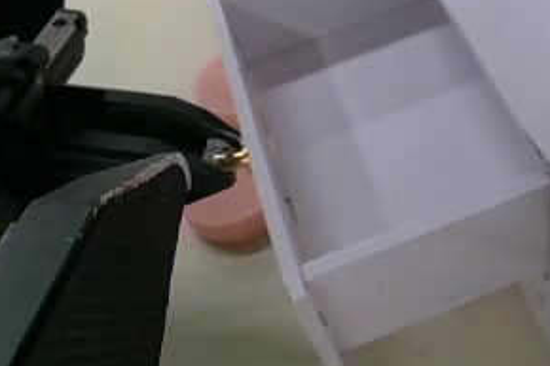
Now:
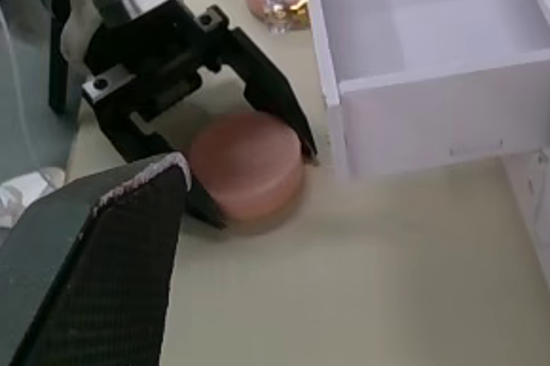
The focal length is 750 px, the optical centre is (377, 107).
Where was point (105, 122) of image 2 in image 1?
hidden
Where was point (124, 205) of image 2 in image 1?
on the gripper
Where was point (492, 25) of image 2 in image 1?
[465, 127]
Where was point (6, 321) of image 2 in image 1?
on the gripper
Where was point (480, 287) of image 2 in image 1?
out of view
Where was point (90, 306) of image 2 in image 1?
on the gripper
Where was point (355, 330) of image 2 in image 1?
out of view
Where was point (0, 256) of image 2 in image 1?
on the gripper
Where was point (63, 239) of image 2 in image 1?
on the gripper
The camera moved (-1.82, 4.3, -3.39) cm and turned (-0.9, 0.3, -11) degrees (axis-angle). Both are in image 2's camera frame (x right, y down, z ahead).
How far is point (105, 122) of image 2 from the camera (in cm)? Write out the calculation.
Match in image 1: hidden, so can't triangulate
Depth ≈ 35.2 cm
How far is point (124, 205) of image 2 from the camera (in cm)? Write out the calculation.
Match in image 1: it moves with the camera, so can't triangulate
Depth ≈ 8.0 cm
